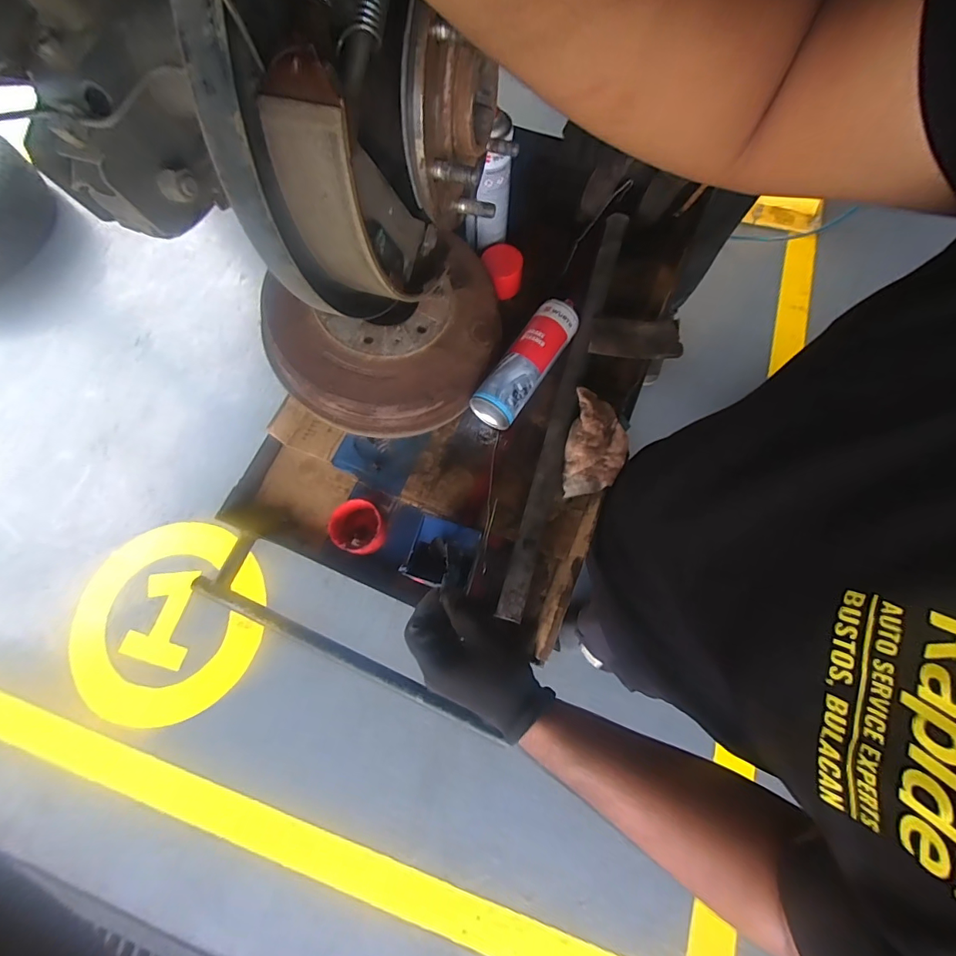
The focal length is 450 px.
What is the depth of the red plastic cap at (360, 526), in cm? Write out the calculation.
Opposite edges: (327, 528), (386, 528)
True size across the view ≈ 7.9 cm
Size in the image = 386 - 327 = 59 px
Distance from the camera = focal length * true size / size in the image = 450 * 7.9 / 59 = 60.3 cm
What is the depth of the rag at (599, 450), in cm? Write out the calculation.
Opposite edges: (588, 389), (565, 499)
True size across the view ≈ 14.6 cm
Size in the image = sqrt((588 - 565)^2 + (499 - 389)^2) = 112 px
Distance from the camera = focal length * true size / size in the image = 450 * 14.6 / 112 = 58.7 cm
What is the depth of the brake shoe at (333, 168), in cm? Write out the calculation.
Opposite edges: (265, 71), (414, 302)
True size across the view ≈ 20.2 cm
Size in the image = sqrt((414 - 265)^2 + (302 - 71)^2) = 275 px
Distance from the camera = focal length * true size / size in the image = 450 * 20.2 / 275 = 33.1 cm
